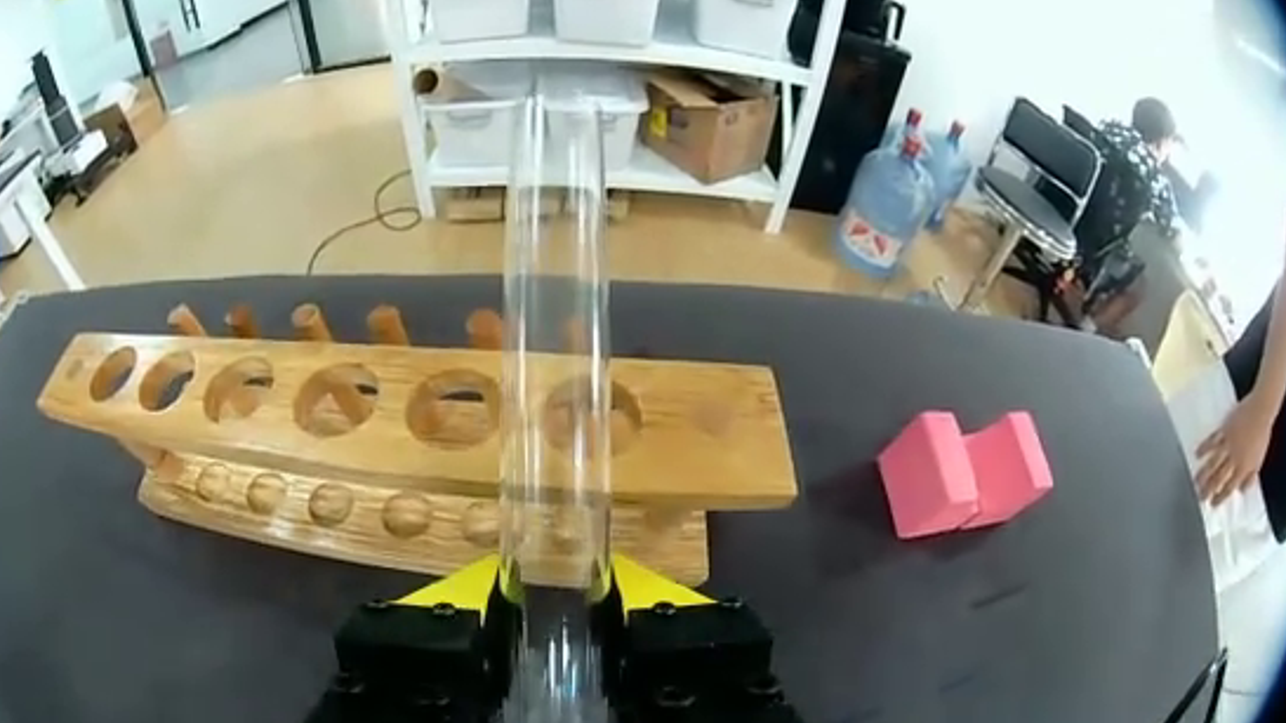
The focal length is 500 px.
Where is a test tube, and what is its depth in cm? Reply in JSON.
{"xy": [557, 349], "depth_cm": 9.6}
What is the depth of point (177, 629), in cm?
13.5
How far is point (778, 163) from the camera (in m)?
1.45
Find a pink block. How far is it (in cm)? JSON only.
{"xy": [926, 467], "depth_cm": 15.9}
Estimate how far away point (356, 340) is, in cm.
22.5
